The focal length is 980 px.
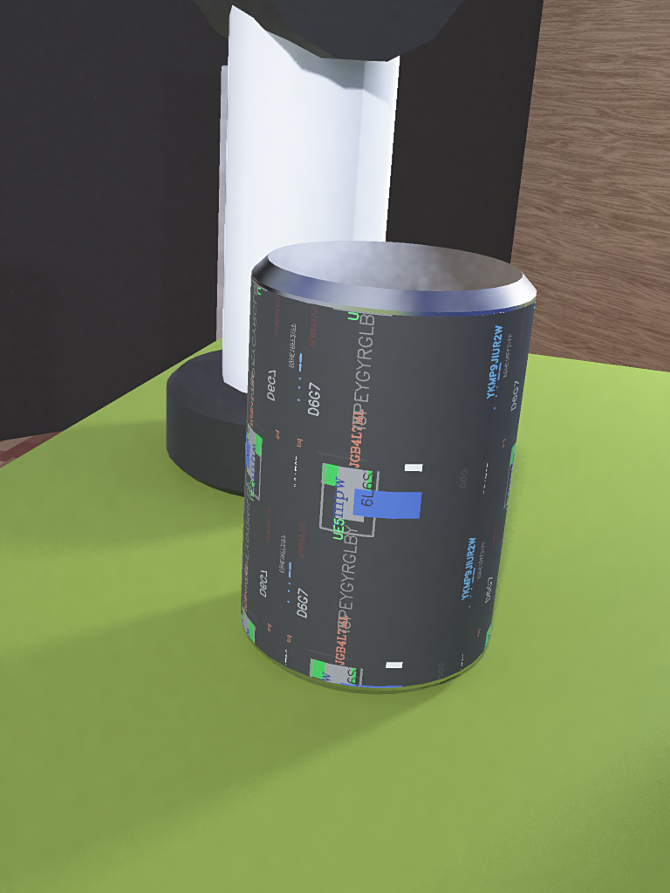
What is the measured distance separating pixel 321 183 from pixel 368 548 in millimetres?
161

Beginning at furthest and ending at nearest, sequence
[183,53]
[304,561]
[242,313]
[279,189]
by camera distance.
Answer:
[183,53] → [242,313] → [279,189] → [304,561]

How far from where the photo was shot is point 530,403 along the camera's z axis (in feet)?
1.67

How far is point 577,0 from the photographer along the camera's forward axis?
11.520 feet

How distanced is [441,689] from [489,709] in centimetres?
1.4

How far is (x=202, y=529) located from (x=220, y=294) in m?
2.30

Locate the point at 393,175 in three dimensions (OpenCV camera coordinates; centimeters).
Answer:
(20.9, -96.3, 348.5)

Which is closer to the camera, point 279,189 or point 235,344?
point 279,189

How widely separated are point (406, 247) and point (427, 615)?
0.340ft

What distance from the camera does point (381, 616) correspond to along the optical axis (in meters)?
0.25

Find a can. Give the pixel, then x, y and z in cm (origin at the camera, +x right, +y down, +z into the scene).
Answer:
[379,458], at (1.1, 0.3, 23.5)

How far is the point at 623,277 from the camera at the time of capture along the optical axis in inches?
139.74

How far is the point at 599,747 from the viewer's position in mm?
249

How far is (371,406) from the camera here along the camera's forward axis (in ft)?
0.76

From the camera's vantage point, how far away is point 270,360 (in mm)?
242

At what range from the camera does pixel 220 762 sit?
9.23 inches

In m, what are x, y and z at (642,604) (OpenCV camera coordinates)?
(0.100, 0.051, 0.319)

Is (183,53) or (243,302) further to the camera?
(183,53)
